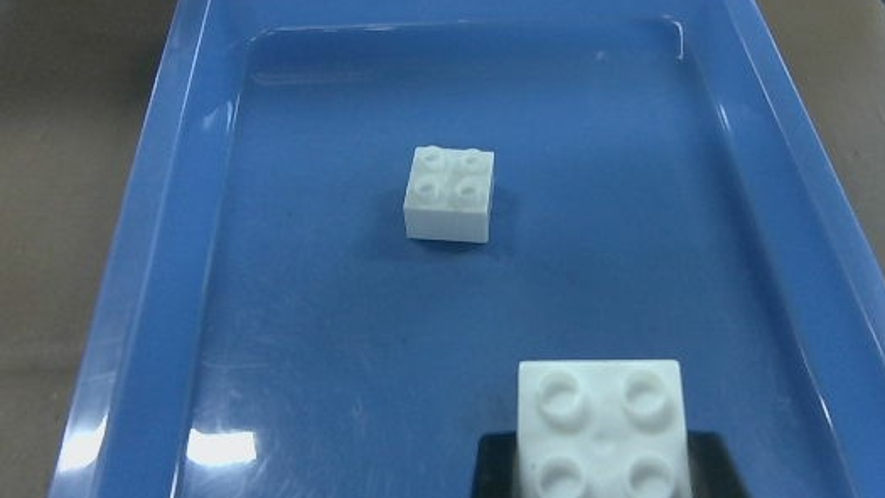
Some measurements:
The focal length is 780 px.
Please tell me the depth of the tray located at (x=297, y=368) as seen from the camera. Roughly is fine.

27 centimetres

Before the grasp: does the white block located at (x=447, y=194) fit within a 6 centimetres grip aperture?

yes

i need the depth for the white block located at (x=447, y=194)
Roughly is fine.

30 centimetres

